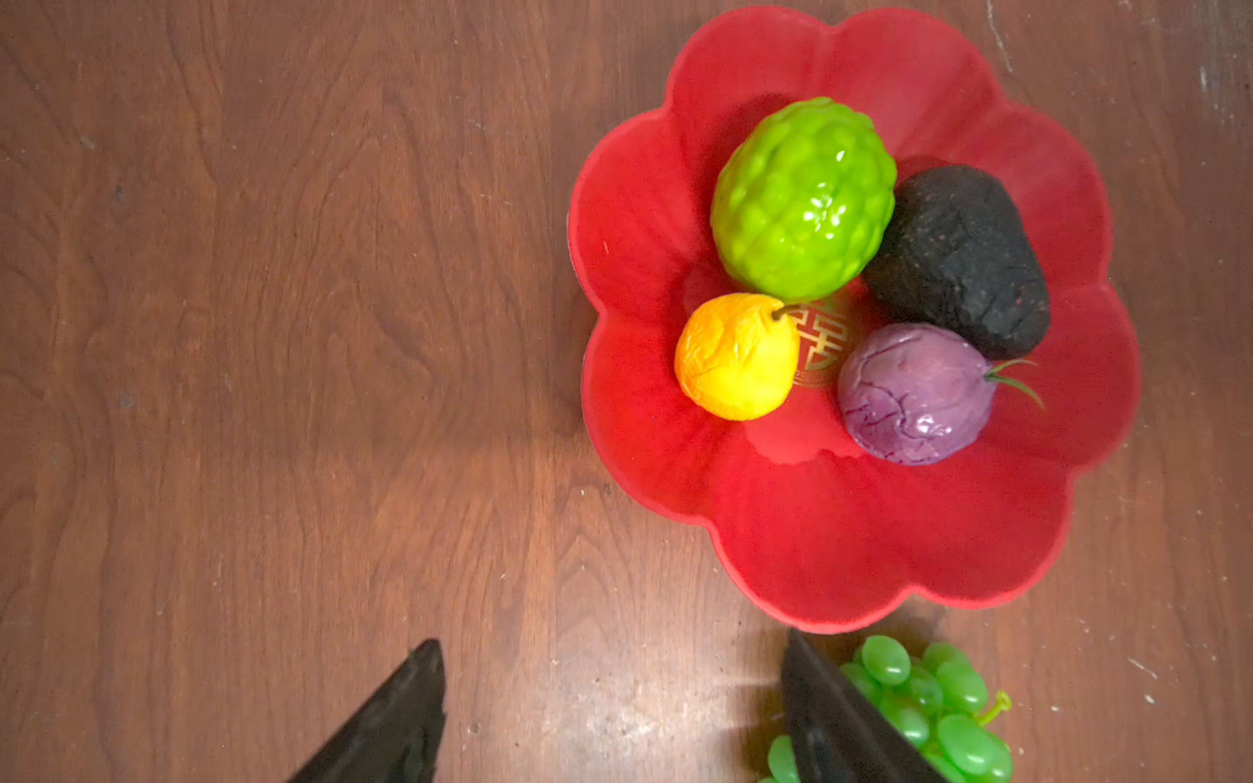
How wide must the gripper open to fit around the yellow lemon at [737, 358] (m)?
0.051 m

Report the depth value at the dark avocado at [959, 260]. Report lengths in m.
0.187 m

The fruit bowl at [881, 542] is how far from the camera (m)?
0.188 m

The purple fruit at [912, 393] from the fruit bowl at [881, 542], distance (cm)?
6.1 cm

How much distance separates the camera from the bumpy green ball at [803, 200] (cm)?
17.5 cm

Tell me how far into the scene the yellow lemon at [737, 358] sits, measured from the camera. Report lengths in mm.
179 mm

